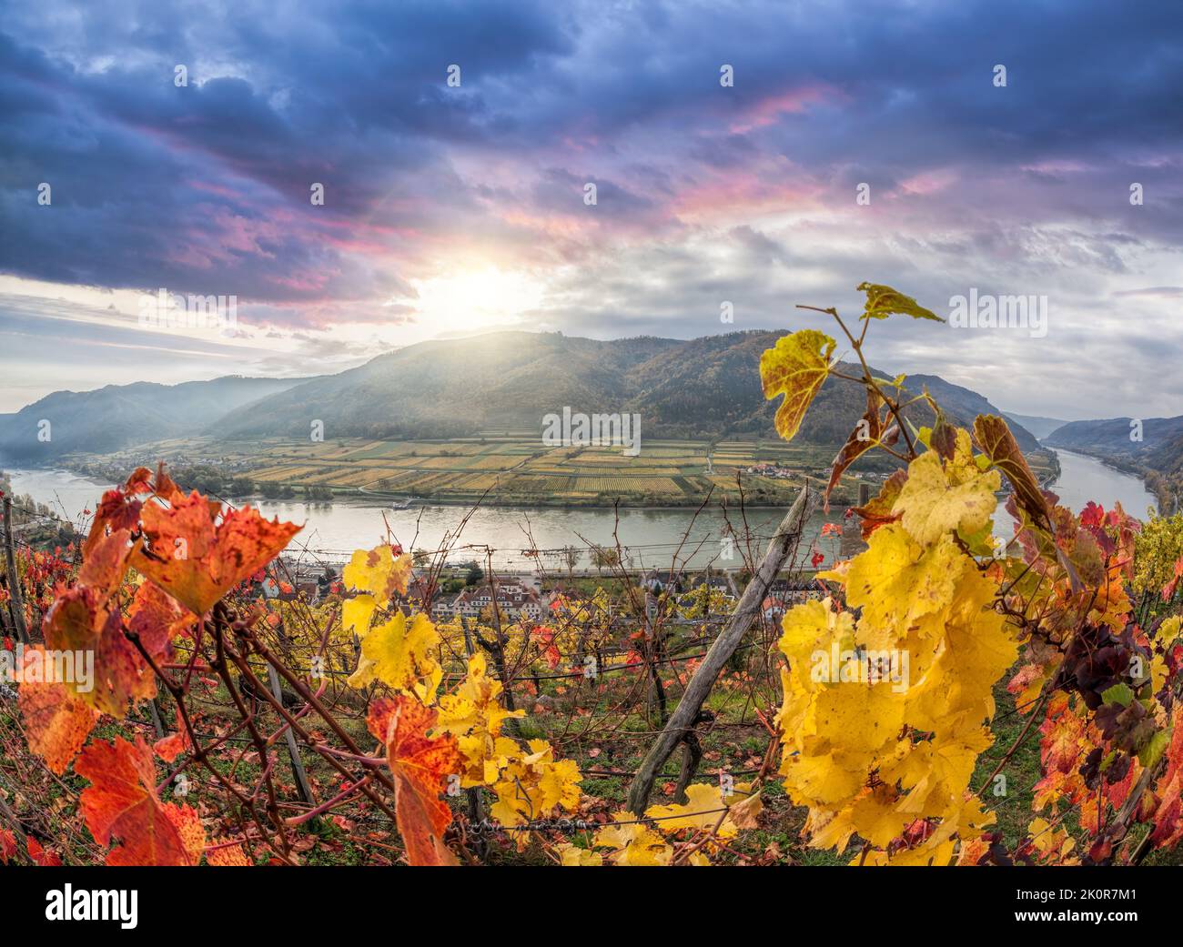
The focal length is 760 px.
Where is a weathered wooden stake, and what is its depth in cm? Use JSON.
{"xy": [721, 650], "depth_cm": 314.3}
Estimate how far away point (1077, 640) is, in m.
2.806
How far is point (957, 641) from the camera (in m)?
2.600
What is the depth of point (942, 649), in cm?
258.7
